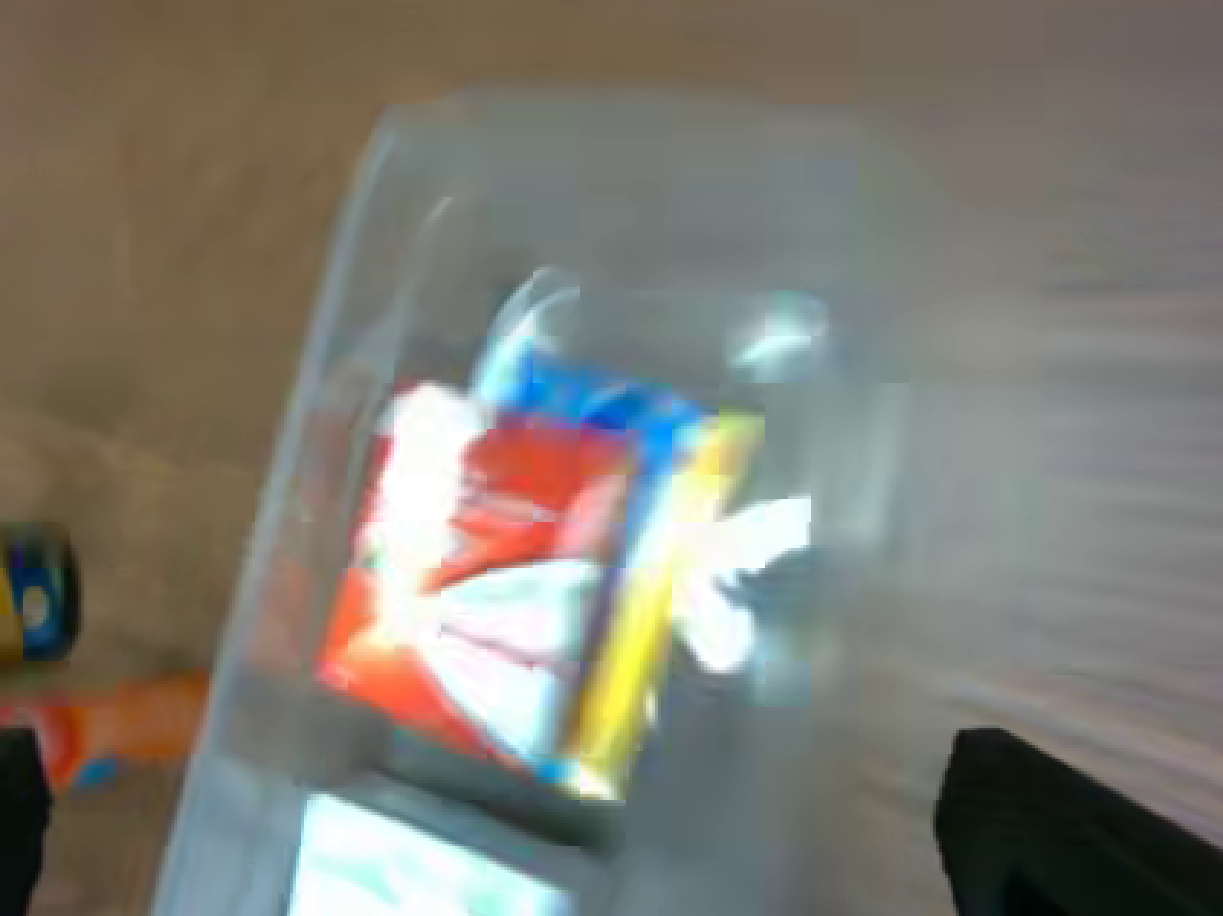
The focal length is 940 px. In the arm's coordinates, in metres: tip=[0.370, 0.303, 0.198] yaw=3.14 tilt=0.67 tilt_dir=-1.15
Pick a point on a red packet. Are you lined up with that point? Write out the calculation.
Red packet: at (491, 523)
Going straight down, the gripper lands at: (693, 663)
Gap right in the picture ≈ -0.048 m
Gap up in the picture ≈ 0.040 m
Picture right, in the arm's axes = (cos(yaw), sin(yaw)) = (cos(3.14), sin(3.14)) = (-1.000, 0.002)
Picture up, in the arm's axes = (-sin(yaw), cos(yaw)) = (-0.002, -1.000)
Move = gap right × picture right + gap up × picture up = -0.048 × (-1.000, 0.002) + 0.040 × (-0.002, -1.000) = (0.048, -0.040) m
New position = tip + move = (0.370, 0.303) + (0.048, -0.040) = (0.418, 0.263) m
Distance to move = √(0.048² + (-0.040)²) = 0.062 m
Lined up (within 0.02 m)? 0.062 ≥ 0.02, so no
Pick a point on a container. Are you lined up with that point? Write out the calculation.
Container: at (633, 233)
Going straight down, the gripper lands at: (693, 663)
Gap right in the picture ≈ -0.015 m
Gap up in the picture ≈ 0.143 m
Picture right, in the arm's axes = (cos(yaw), sin(yaw)) = (cos(3.14), sin(3.14)) = (-1.000, 0.002)
Picture up, in the arm's axes = (-sin(yaw), cos(yaw)) = (-0.002, -1.000)
Move = gap right × picture right + gap up × picture up = -0.015 × (-1.000, 0.002) + 0.143 × (-0.002, -1.000) = (0.015, -0.143) m
New position = tip + move = (0.370, 0.303) + (0.015, -0.143) = (0.385, 0.160) m
Distance to move = √(0.015² + (-0.143)²) = 0.144 m
Lined up (within 0.02 m)? 0.144 ≥ 0.02, so no
